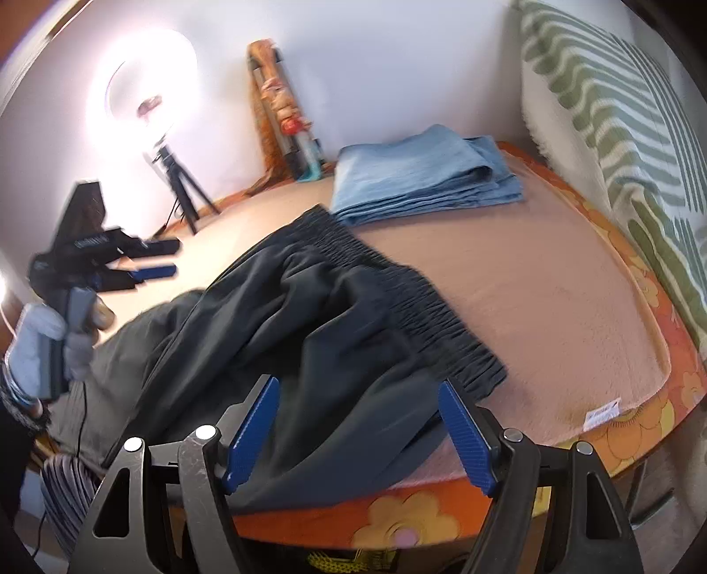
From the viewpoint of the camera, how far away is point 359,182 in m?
0.361

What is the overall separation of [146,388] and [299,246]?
0.223 metres

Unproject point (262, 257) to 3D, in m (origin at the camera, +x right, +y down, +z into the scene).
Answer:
(-0.096, -0.048, 0.266)

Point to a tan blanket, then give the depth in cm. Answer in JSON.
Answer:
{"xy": [531, 283], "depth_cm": 22.7}

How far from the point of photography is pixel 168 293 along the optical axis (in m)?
0.385

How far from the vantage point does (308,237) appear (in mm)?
306

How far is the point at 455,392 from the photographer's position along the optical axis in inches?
3.71

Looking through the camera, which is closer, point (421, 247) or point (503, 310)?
point (503, 310)

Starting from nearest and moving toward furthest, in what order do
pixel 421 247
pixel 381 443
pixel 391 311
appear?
1. pixel 381 443
2. pixel 391 311
3. pixel 421 247

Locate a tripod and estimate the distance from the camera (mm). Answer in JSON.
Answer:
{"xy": [177, 168], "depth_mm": 412}

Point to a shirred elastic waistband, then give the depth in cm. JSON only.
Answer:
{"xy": [397, 287], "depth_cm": 22.1}

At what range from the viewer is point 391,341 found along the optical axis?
201mm

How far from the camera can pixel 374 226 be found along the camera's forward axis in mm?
337

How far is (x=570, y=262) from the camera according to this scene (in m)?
0.230

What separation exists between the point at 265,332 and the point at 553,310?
258 mm

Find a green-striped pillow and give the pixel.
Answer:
[618,132]

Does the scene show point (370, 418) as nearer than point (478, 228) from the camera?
Yes

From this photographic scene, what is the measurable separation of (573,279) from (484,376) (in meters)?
0.164

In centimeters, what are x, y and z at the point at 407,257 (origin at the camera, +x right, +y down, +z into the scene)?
(5.5, -5.0, 28.6)

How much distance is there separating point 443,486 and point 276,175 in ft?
1.915

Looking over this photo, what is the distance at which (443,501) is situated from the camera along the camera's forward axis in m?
0.136
